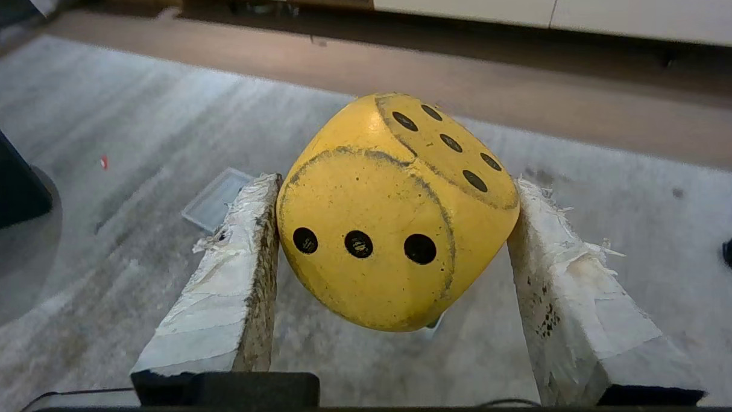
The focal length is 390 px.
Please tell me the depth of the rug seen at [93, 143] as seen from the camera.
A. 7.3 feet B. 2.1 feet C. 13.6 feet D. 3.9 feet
D
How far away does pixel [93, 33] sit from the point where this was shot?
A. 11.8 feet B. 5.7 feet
B
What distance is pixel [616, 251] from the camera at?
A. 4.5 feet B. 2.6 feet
B
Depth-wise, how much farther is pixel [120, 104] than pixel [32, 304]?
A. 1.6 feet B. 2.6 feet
A
